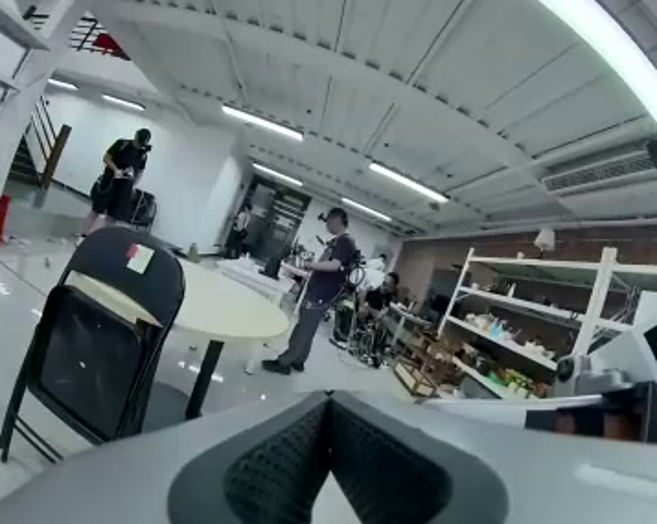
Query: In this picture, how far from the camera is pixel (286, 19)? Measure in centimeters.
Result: 198.0
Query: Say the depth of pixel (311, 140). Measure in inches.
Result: 170.3
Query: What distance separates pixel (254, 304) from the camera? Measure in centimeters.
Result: 137.8
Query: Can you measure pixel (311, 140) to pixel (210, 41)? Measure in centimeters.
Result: 214.2
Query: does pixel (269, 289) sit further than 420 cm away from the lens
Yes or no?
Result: no
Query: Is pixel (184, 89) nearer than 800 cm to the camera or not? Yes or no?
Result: yes
